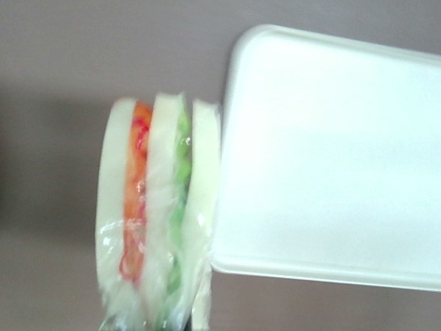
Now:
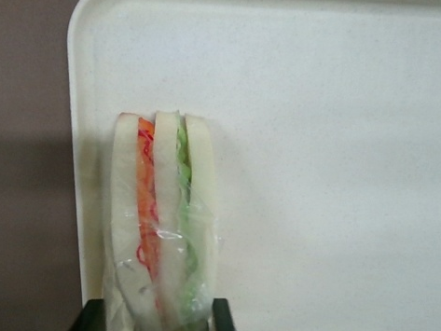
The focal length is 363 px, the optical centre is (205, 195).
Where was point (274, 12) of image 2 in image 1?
[345, 53]
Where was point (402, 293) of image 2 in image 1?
[382, 219]
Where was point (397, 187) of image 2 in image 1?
[391, 158]
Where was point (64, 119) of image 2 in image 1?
[221, 95]
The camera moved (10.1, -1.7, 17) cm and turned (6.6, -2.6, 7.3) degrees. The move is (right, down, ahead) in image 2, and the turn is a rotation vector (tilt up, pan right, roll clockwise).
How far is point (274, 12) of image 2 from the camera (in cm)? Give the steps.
Same point in image 1: (345, 53)
Lens distortion: small
Corrected for the turn = (345, 53) rotated by (-6.6, 2.6, -7.3) degrees = (342, 80)
Disparity in x = 342 - 274 = 68 px
Pixels from centre = 342 - 205 = 137 px
Depth = (focal length · move right - pixels from centre · move ahead) / disparity = (363 · 10.1 - 137 · 17) / 68 = (3666.3 - 2329) / 68 = 1337.3 / 68 = 19.7 cm
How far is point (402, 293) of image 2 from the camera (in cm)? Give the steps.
Same point in image 1: (382, 219)
Lens distortion: small
Corrected for the turn = (382, 219) rotated by (-6.6, 2.6, -7.3) degrees = (409, 238)
Disparity in y = 238 - 293 = -55 px
Pixels from centre = 238 - 195 = 43 px
Depth = (focal length · move down - pixels from centre · move ahead) / disparity = (363 · (-1.7) - 43 · 17) / (-55) = (-617.1 - 731) / (-55) = -1348.1 / (-55) = 24.5 cm
